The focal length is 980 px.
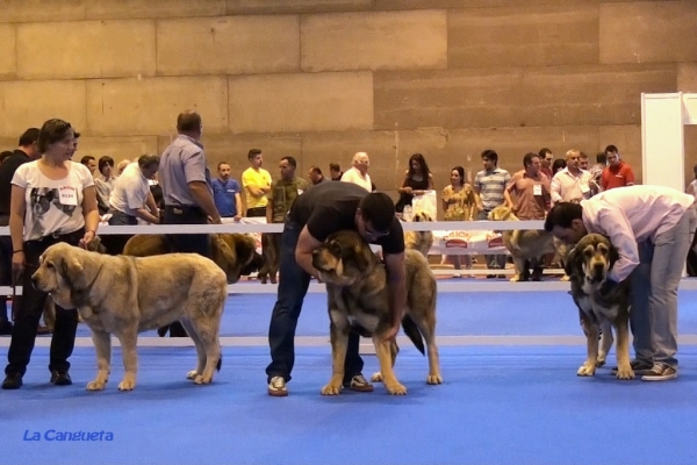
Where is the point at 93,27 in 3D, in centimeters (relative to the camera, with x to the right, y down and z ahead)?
(-393, -316, 1511)

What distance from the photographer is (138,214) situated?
26.3 feet

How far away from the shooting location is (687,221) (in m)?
5.40

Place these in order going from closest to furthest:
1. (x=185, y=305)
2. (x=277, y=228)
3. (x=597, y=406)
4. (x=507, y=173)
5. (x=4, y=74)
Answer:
1. (x=597, y=406)
2. (x=185, y=305)
3. (x=277, y=228)
4. (x=507, y=173)
5. (x=4, y=74)

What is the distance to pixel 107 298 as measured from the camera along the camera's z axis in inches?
204

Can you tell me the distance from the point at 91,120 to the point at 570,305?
28.5 ft

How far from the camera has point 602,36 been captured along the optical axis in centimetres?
1423

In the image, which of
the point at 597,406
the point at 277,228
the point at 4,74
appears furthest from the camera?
the point at 4,74

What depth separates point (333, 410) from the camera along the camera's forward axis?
4.64 m

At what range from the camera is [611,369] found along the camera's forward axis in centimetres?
574

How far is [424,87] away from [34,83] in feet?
19.8

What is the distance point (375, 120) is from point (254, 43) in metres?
2.17

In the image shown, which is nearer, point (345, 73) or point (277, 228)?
point (277, 228)

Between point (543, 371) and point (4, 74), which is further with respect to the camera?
point (4, 74)

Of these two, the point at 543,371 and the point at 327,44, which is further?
the point at 327,44

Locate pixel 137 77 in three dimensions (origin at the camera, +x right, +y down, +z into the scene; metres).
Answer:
(-3.23, -2.38, 15.03)

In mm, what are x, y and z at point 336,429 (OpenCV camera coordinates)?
(-52, 847, 4215)

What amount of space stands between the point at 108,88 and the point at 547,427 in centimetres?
1220

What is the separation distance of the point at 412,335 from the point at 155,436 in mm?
1764

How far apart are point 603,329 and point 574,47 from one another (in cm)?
923

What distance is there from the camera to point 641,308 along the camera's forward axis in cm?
550

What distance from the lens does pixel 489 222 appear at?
645 cm

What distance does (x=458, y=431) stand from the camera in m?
4.12
